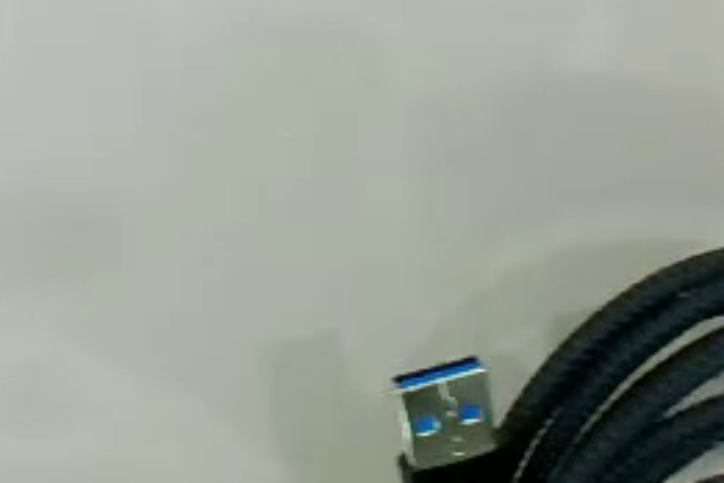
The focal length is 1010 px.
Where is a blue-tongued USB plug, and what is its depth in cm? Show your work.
Position in the image: (445, 417)
Edge pixels: (402, 420), (493, 407)
Span in pixels = sqrt((493 - 402)**2 + (420 - 407)**2) = 92 px
True span ~ 1.2 cm
Depth = focal length * true span / span in pixels = 1010 * 1.2 / 92 = 13.2 cm
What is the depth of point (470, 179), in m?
0.16
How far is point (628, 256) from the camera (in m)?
0.16
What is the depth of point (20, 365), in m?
0.18
